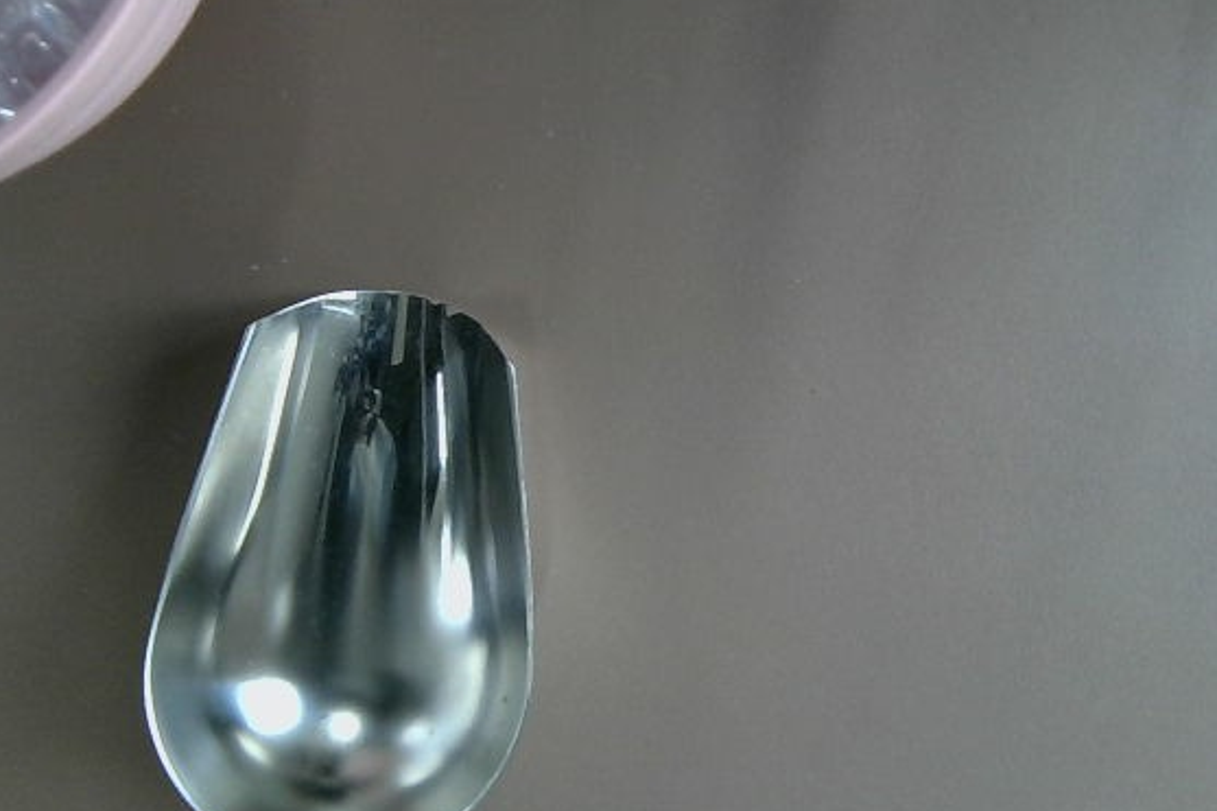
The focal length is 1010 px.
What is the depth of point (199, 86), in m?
0.27
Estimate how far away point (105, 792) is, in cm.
30.6
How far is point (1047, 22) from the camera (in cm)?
27.8
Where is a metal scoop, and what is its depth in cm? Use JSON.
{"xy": [337, 654], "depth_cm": 27.4}
